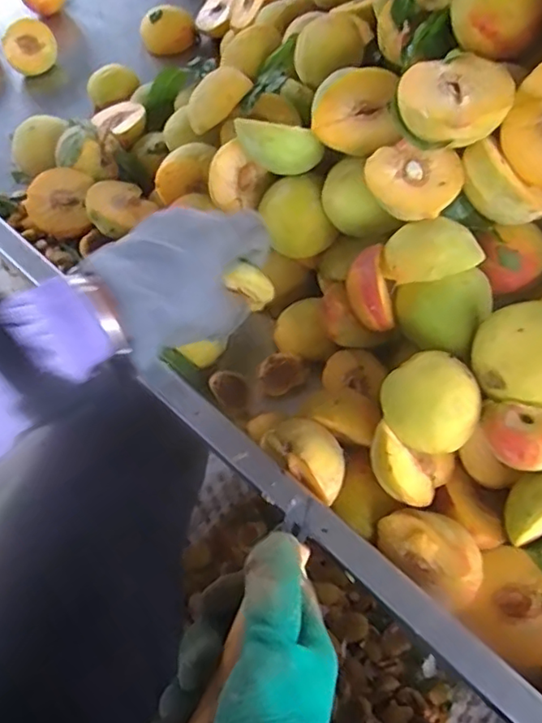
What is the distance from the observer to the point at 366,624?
596mm

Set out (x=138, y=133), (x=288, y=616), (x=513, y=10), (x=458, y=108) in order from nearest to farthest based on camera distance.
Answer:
(x=288, y=616), (x=458, y=108), (x=513, y=10), (x=138, y=133)

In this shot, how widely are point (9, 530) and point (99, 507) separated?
2.87 inches

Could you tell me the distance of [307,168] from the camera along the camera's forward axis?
0.439m

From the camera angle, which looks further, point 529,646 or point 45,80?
point 45,80

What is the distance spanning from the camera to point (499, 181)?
0.352 m

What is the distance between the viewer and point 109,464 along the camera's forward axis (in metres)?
0.489

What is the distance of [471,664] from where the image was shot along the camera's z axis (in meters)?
0.313

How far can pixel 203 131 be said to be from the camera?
48.6 cm

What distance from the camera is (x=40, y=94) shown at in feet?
2.213

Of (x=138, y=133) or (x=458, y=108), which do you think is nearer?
(x=458, y=108)

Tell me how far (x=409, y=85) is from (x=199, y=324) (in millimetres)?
200

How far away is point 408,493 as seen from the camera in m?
0.346

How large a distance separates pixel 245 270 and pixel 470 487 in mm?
211

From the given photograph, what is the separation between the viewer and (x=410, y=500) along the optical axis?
0.349m

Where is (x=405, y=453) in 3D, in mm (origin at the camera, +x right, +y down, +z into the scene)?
(81, 56, 345)

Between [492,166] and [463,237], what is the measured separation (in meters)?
0.047

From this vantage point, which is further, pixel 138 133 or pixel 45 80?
pixel 45 80

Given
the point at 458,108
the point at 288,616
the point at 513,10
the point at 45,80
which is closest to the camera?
the point at 288,616

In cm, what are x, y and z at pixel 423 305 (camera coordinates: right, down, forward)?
(10.0, -3.6, 37.4)

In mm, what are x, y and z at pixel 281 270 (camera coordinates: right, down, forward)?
(8, -75, 472)

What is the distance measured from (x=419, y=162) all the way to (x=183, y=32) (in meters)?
0.445

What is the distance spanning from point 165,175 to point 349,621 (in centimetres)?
47.6
